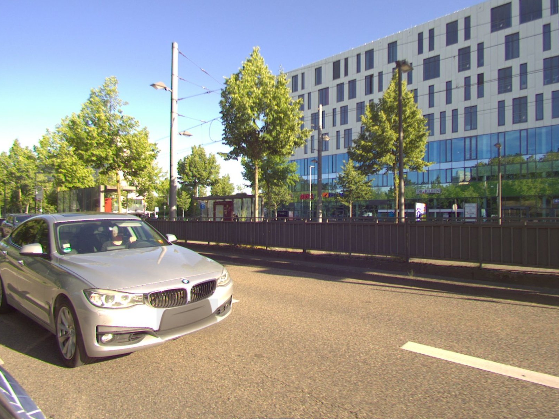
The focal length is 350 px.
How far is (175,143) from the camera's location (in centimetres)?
1531

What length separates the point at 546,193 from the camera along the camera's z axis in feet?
115

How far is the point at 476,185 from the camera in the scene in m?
39.5

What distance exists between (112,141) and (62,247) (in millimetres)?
15320

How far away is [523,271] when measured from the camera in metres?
6.04

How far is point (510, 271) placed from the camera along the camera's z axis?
6.14 metres

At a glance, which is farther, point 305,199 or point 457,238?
point 305,199

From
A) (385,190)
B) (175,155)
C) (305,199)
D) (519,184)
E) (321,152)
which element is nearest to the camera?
(175,155)

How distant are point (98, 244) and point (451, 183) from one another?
43.0 m

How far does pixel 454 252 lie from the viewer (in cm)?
689

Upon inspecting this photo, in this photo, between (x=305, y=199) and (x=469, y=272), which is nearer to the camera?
(x=469, y=272)

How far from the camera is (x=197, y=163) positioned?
105ft

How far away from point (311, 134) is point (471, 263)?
6608 mm

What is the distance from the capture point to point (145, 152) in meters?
17.8

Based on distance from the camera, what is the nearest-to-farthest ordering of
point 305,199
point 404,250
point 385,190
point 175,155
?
1. point 404,250
2. point 175,155
3. point 385,190
4. point 305,199

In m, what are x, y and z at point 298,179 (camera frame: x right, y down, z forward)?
(1.55, -2.34, 27.65)

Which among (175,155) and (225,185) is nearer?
(175,155)

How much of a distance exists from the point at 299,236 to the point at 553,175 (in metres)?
37.2

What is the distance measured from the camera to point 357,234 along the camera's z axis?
8.35 m

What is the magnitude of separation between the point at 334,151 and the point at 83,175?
3583cm

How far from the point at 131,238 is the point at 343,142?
157ft

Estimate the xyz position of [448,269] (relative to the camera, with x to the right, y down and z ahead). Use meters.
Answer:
(3.31, 1.13, 6.83)

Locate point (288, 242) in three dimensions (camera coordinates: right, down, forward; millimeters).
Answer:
(255, 901, 9796)
